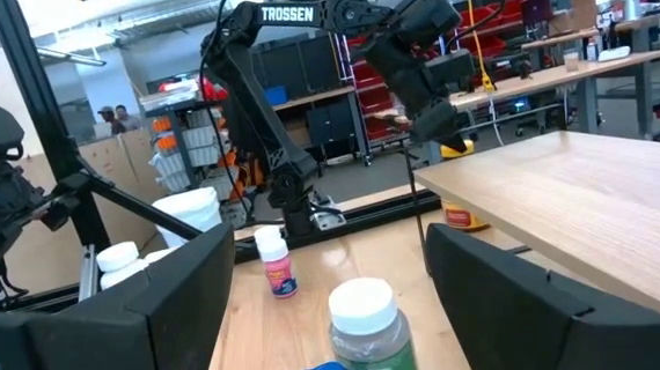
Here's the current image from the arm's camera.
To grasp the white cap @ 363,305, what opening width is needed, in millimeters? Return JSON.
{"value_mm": 47}

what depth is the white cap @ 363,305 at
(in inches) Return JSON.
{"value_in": 10.8}

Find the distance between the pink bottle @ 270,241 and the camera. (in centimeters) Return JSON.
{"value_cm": 53.8}

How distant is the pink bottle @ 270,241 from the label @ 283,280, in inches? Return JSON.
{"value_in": 2.3}

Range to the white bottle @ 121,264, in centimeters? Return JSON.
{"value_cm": 49.3}

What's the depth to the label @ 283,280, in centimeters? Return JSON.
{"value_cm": 52.5}

